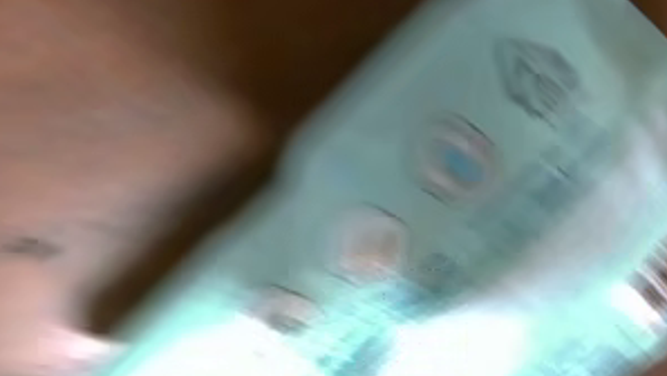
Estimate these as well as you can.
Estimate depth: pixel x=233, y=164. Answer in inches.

Estimated at 5.3 inches.

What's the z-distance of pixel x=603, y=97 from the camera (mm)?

It's about 118 millimeters away.

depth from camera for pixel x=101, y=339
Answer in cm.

Depth: 14.1 centimeters.

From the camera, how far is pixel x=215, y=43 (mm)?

The depth is 128 millimeters.

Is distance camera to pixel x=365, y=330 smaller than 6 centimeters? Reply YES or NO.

NO

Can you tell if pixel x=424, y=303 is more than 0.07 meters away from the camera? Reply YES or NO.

YES

